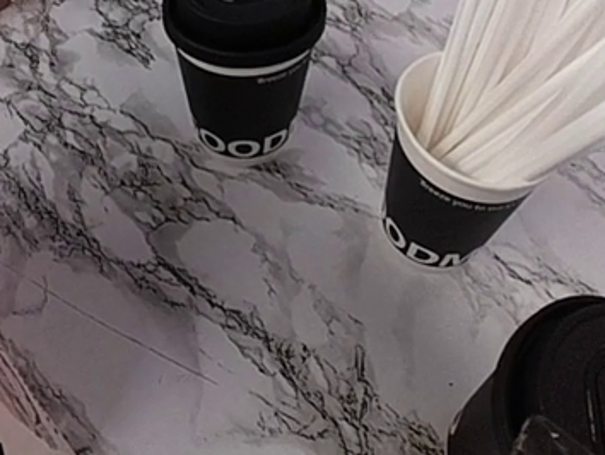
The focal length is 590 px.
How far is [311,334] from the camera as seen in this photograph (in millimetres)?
324

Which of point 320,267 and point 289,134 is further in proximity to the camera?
point 289,134

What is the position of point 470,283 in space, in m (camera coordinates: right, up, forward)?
(0.102, -0.035, 0.348)

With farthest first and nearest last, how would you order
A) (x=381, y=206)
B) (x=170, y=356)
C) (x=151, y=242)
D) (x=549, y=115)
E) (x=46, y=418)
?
(x=381, y=206), (x=151, y=242), (x=170, y=356), (x=46, y=418), (x=549, y=115)

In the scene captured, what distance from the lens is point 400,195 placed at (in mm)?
302

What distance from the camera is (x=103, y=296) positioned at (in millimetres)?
323

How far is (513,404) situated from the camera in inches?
7.77

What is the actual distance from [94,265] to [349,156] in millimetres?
178

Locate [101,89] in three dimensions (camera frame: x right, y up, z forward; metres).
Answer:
(-0.146, 0.099, 0.403)

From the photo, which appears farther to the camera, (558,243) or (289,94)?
(558,243)

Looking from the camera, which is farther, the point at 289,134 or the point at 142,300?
the point at 289,134

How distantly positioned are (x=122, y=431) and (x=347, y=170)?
0.213m

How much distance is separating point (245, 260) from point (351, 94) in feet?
0.506

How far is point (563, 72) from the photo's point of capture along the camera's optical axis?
233mm

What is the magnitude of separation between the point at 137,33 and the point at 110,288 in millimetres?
220

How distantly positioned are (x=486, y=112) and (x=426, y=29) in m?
0.219

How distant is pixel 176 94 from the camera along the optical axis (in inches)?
16.00

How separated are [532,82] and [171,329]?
22.6cm

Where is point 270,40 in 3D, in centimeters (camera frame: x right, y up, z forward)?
(-1.5, 9.2, 28.1)

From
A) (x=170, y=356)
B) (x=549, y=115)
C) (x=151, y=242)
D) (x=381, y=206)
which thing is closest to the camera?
(x=549, y=115)

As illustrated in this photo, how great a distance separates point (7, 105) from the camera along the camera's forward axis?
1.277 feet

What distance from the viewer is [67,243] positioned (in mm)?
337

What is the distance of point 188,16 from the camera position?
278mm
